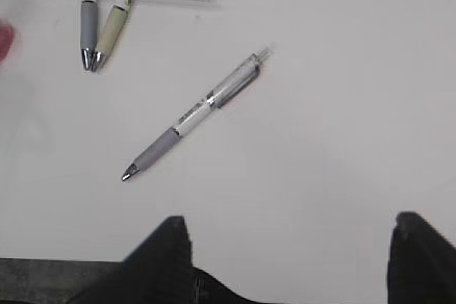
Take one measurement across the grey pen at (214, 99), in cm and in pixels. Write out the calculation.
True span ≈ 15.0 cm
Edge pixels: (125, 180), (270, 51)
Span in the image = sqrt((270 - 125)^2 + (180 - 51)^2) = 194 px
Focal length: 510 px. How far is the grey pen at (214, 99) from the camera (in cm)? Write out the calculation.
Distance from the camera = focal length * true span / span in the image = 510 * 15.0 / 194 = 39.4 cm
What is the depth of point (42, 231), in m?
0.40
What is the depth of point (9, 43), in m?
0.42
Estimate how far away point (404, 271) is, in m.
0.10
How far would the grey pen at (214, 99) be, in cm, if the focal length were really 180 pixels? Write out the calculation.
Distance from the camera = focal length * true span / span in the image = 180 * 15.0 / 194 = 13.9 cm
